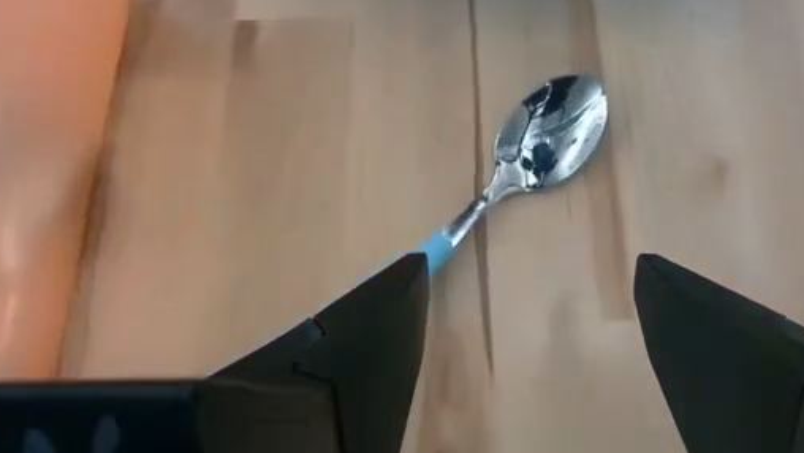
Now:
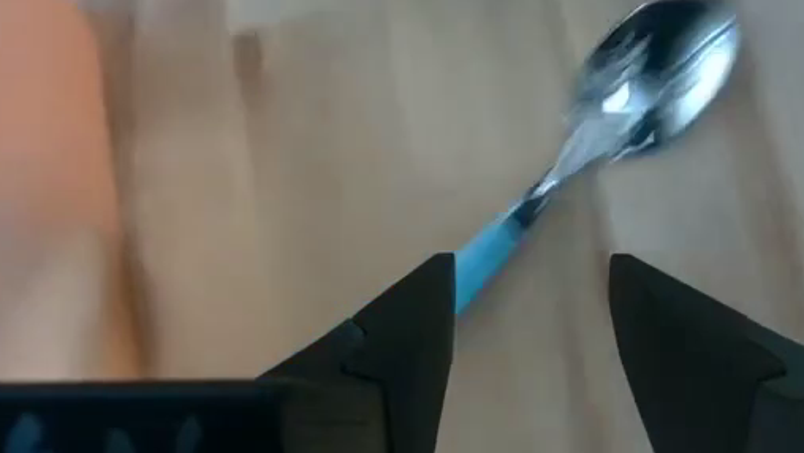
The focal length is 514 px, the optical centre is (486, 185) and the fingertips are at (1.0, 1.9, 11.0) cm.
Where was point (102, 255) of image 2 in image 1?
[79, 161]
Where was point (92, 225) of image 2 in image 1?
[80, 134]
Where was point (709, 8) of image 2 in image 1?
[585, 80]
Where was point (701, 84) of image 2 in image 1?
[581, 140]
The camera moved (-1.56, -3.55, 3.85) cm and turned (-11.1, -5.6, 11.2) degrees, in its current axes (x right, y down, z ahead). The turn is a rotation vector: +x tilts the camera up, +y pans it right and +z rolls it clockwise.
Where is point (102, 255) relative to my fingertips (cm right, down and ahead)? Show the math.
Match in image 1: (79, 161)
Lens distortion: small
With the camera's turn undone = (79, 161) rotated by (11.1, 5.6, -11.2) degrees = (144, 136)
Parallax in y = 136 - 255 = -119 px
Pixels from centre = 136 - 185 = -49 px
Depth = (focal length × move down - pixels from centre × move ahead) / parallax = (514 × (-3.55) - (-49) × 3.85) / (-119) = (-1824.7 - (-188.65)) / (-119) = -1636.05 / (-119) = 13.7 cm
Right of the camera ≈ -10.4 cm
Down from the camera ≈ 1.9 cm
From the fingertips = (right, down, depth) - fingertips = (-10.4, 1.9, 13.7) - (1.0, 1.9, 11.0) = (-11.4, 0.0, 2.7) cm
Would closing now pinch that exact spot? no
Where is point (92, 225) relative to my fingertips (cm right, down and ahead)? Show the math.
Match in image 1: (80, 134)
Lens distortion: small
With the camera's turn undone = (80, 134) rotated by (11.1, 5.6, -11.2) degrees = (137, 111)
Parallax in y = 111 - 225 = -114 px
Pixels from centre = 111 - 185 = -74 px
Depth = (focal length × move down - pixels from centre × move ahead) / parallax = (514 × (-3.55) - (-74) × 3.85) / (-114) = (-1824.7 - (-284.9)) / (-114) = -1539.8 / (-114) = 13.5 cm
Right of the camera ≈ -10.5 cm
Down from the camera ≈ 1.1 cm
From the fingertips = (right, down, depth) - fingertips = (-10.5, 1.1, 13.5) - (1.0, 1.9, 11.0) = (-11.5, -0.8, 2.5) cm
Would closing now pinch that exact spot? no
